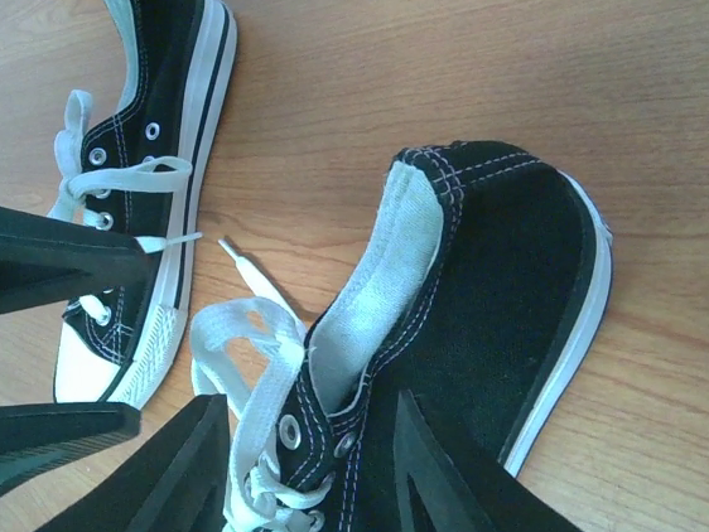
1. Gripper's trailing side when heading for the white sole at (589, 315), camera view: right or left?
Left
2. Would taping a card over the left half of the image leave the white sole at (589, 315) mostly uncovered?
Yes
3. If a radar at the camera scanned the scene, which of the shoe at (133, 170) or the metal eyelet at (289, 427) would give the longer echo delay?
The shoe
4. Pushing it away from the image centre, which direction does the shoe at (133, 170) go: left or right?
Left
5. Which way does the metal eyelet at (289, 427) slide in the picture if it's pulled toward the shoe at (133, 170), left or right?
Left
